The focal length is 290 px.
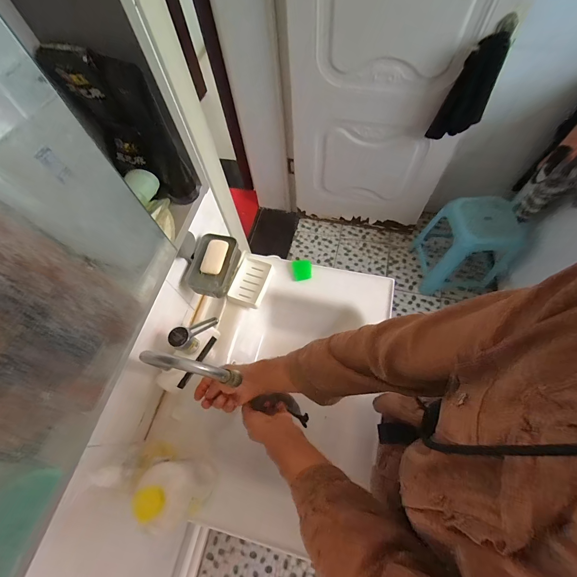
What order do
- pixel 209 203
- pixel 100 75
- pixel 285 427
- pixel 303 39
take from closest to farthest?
pixel 100 75
pixel 285 427
pixel 209 203
pixel 303 39

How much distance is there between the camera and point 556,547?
0.596 feet

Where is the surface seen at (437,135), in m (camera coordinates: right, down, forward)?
(0.634, -0.653, 1.217)

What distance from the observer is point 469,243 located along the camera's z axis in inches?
48.87

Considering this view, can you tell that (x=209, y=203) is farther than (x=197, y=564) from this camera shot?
No

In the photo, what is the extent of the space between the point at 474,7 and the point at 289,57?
2.031 feet

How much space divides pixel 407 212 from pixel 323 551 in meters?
1.624

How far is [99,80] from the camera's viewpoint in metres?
0.277

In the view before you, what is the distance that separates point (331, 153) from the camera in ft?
4.485

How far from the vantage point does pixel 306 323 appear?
2.550 ft

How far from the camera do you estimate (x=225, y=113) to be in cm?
161.7

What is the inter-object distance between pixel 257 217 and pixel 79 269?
1782mm

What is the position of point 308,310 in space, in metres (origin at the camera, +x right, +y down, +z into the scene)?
(0.053, 0.057, 0.757)

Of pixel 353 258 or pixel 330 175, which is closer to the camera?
pixel 330 175

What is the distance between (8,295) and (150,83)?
23.7 cm

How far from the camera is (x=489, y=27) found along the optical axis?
1.044 meters

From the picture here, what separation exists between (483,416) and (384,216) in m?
1.559

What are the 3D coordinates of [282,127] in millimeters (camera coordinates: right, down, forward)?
(-29, -776, 1373)

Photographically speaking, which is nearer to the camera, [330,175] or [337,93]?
[337,93]

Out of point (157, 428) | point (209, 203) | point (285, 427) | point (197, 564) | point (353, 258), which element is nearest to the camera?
point (285, 427)

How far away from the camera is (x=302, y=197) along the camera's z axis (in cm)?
168.1

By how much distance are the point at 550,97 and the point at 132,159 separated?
1.652 m

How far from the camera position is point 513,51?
0.961 meters
